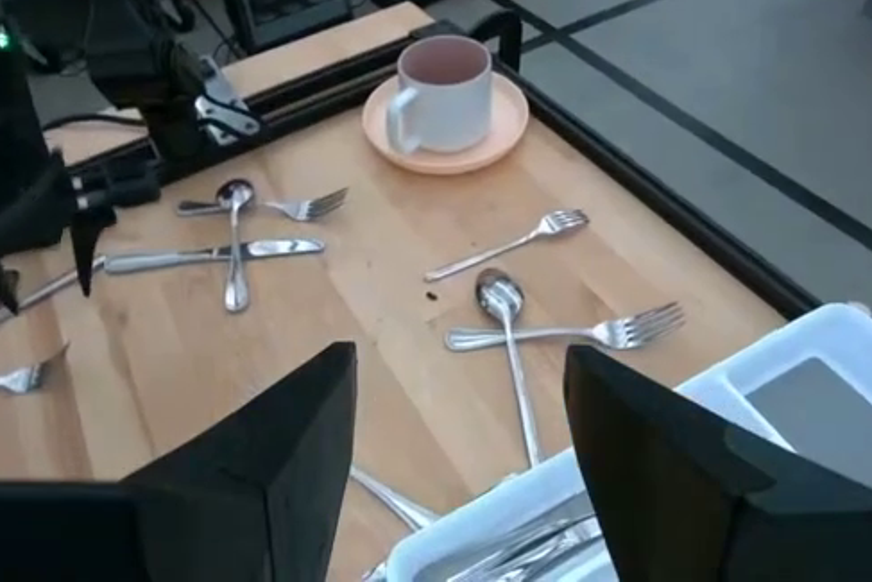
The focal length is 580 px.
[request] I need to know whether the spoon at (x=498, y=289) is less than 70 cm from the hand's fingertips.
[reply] yes
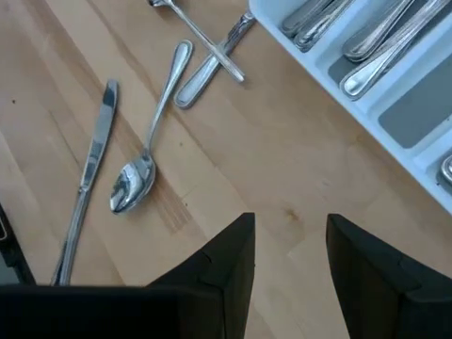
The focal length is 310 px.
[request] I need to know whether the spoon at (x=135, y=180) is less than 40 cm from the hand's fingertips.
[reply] yes
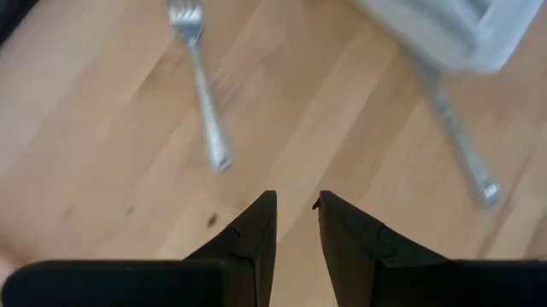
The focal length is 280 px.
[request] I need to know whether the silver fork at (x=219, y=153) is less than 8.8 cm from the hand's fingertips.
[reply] no
